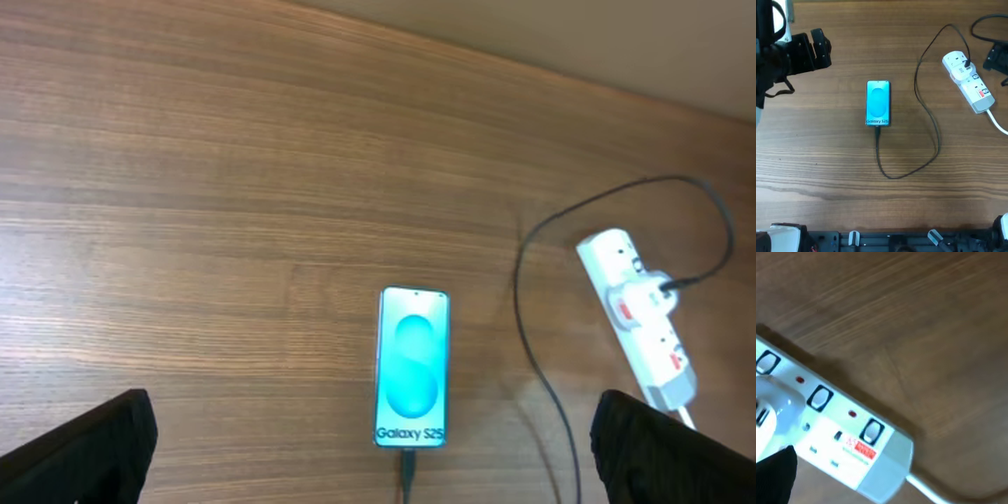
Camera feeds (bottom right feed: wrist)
[INFO] TCP to the white adapter near (761, 409) along tool axis (cm): 6.3
[INFO] the white adapter near (761, 409) sideways correction (cm): left by 10.2
